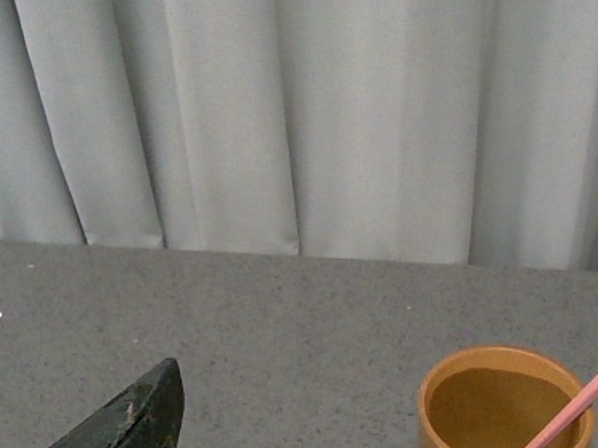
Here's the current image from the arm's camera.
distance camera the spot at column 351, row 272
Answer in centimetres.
62.3
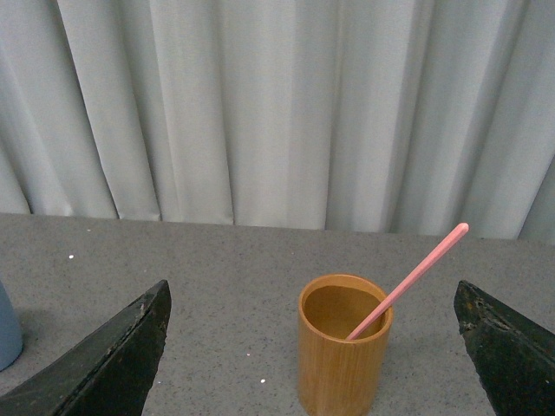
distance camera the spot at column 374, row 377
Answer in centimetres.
31.4
